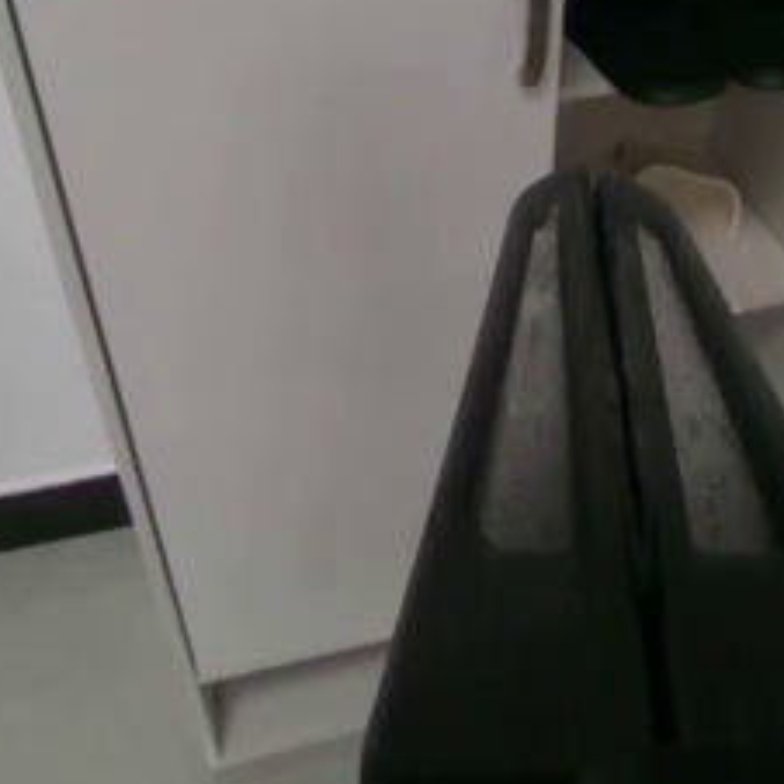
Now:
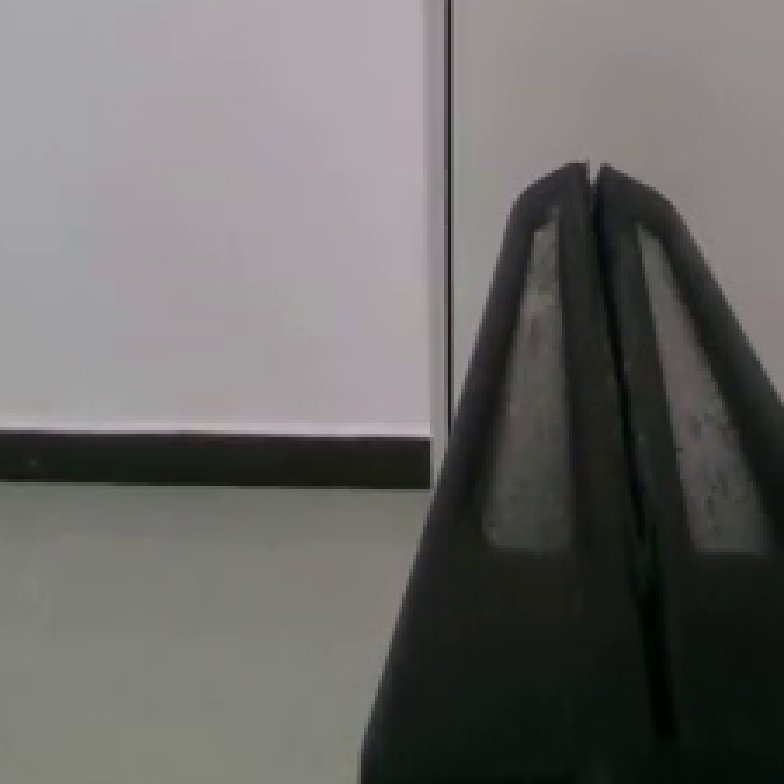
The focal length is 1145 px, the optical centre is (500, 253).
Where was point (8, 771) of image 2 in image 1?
out of view
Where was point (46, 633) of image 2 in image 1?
out of view
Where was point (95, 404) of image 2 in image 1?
out of view
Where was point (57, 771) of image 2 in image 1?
out of view
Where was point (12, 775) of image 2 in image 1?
out of view
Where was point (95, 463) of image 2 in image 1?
out of view
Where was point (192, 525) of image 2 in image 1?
out of view
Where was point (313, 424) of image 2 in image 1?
[30, 482]
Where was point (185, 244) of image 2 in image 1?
out of view
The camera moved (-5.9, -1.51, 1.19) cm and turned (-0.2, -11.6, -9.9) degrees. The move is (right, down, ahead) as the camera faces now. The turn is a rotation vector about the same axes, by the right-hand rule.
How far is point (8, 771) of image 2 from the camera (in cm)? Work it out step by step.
In image 1: out of view, so can't triangulate
Depth ≈ 87.4 cm
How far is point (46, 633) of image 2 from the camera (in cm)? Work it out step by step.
In image 1: out of view, so can't triangulate
Depth ≈ 96.1 cm
